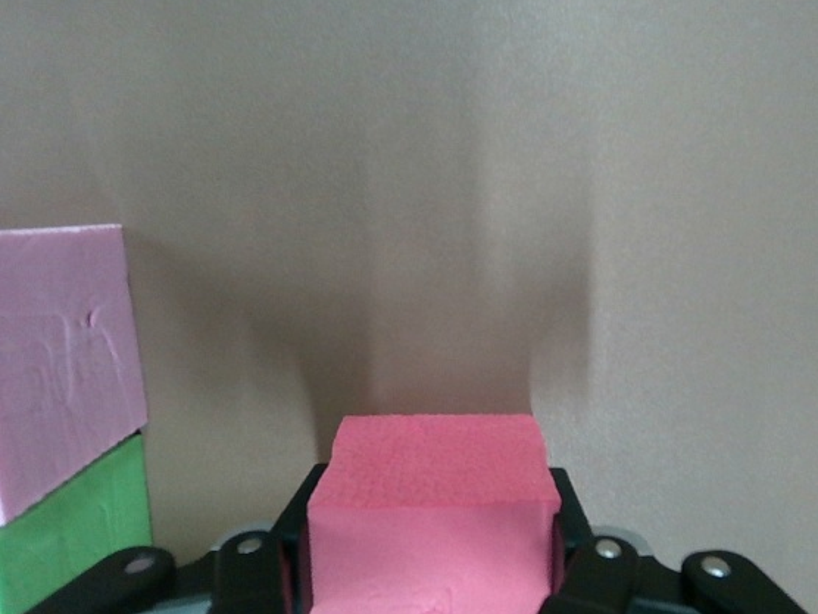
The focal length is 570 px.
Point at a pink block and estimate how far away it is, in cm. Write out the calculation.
Location: (69, 362)
Opposite edges: (72, 227), (72, 474)
Size in the image = 474 - 227 = 247 px
Actual size ≈ 6.3 cm
Depth = focal length * actual size / size in the image = 570 * 6.3 / 247 = 14.5 cm
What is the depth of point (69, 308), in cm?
14.4
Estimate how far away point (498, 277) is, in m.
0.174
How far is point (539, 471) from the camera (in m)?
0.140
